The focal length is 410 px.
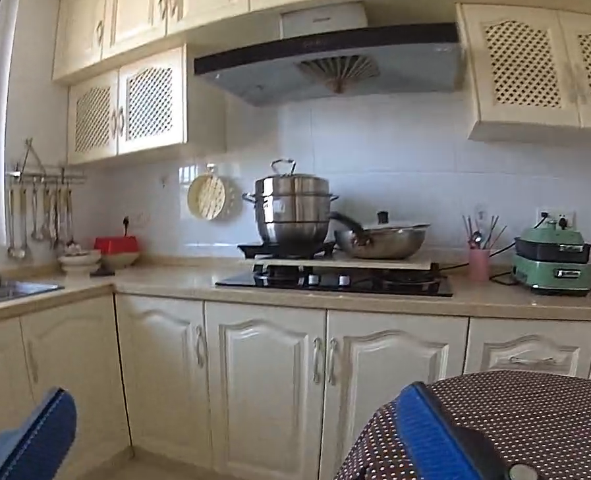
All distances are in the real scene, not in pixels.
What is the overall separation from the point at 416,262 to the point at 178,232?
4.037 ft

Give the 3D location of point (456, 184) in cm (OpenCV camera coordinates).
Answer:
(64.2, -22.6, 151.6)

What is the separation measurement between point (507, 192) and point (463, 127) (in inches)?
12.10

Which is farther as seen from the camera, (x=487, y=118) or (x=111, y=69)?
(x=111, y=69)

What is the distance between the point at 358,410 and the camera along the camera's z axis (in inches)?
44.25

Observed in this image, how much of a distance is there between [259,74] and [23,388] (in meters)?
1.333

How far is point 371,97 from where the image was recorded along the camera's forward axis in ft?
5.313

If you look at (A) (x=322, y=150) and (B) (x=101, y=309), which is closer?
(B) (x=101, y=309)

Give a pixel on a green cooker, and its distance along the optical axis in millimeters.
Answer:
(551, 257), 1029 millimeters

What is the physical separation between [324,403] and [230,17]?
4.526ft

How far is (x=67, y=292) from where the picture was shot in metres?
1.198

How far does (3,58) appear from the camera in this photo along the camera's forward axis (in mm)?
1441

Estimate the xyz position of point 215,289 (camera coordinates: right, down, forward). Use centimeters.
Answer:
(-25.3, 15.7, 126.9)

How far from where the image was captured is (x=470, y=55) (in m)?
1.179

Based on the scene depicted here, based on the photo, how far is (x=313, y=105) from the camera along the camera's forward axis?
5.609 ft

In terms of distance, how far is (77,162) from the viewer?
71.20 inches

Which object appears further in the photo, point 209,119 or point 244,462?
point 209,119

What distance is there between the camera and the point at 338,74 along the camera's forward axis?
1.385m
